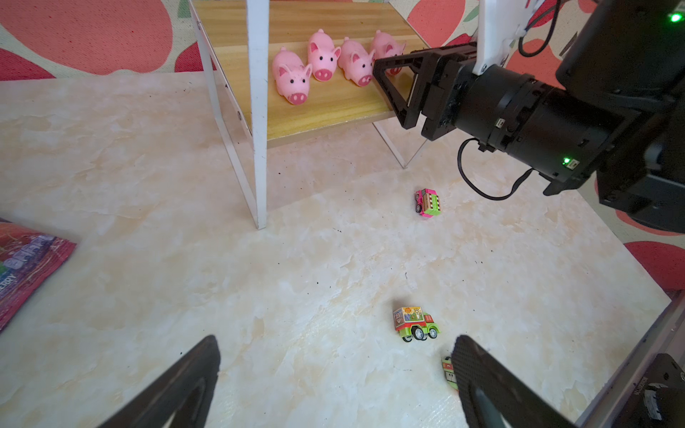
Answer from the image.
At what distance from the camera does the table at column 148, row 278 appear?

It's about 28.0 cm away.

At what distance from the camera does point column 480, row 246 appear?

It's about 41.8 cm away.

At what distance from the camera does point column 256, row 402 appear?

It's about 25.4 cm away.

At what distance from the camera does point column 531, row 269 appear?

It's about 42.3 cm away.

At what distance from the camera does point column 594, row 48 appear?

It's about 14.5 cm away.

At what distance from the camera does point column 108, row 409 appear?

It's about 22.5 cm away.

